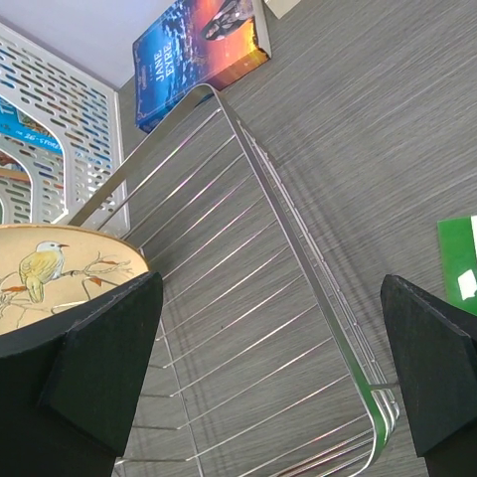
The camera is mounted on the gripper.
the beige plate seen at (x=22, y=273) lateral side:
Left
the beige plate seen at (x=22, y=273) depth estimate:
0.38 m
